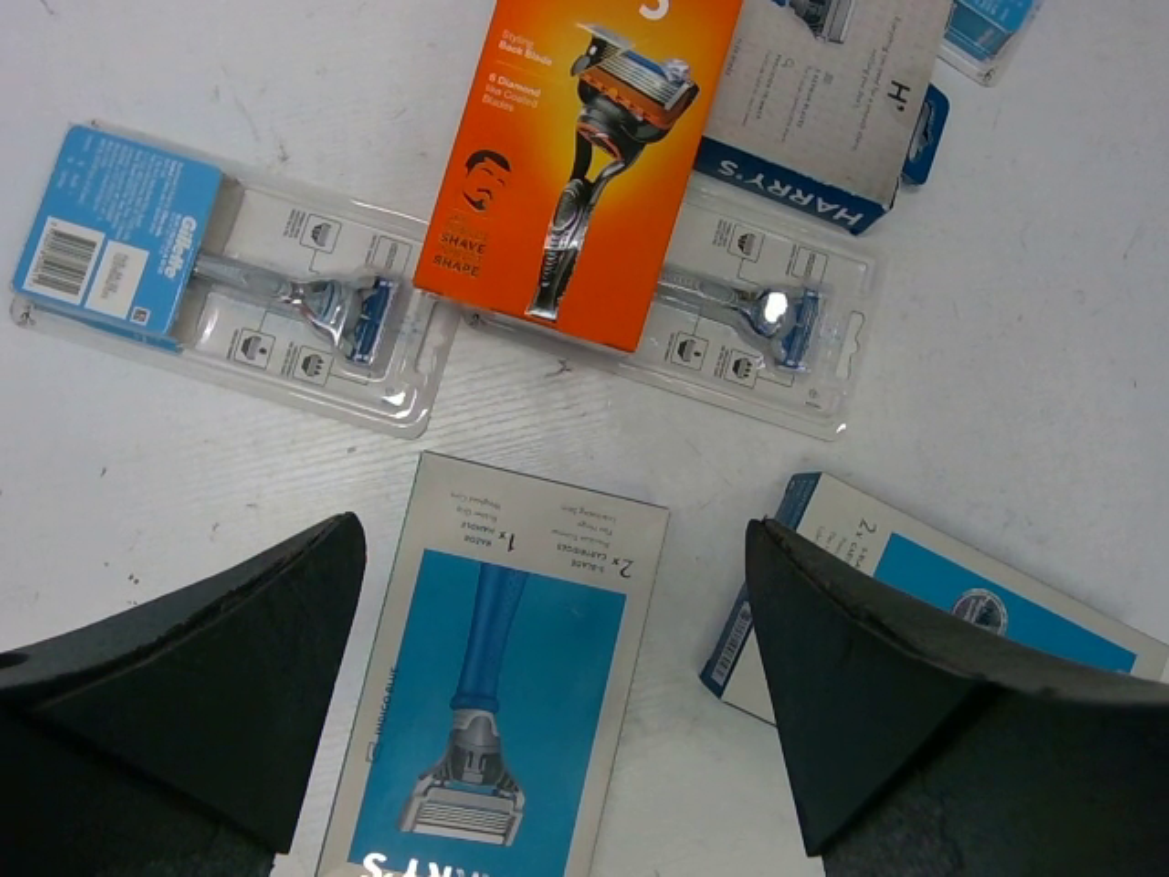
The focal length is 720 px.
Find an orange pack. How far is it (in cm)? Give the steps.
Location: (590, 99)
Edges: (464, 110), (688, 178)
Apparent size = √((688 - 464)² + (178 - 110)²) = 234 px
Actual size ≈ 9.8 cm
Distance from the camera = focal length · actual size / apparent size = 720 · 9.8 / 234 = 30.2 cm
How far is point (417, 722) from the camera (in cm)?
30.1
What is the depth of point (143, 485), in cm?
32.8
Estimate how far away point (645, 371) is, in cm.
35.3
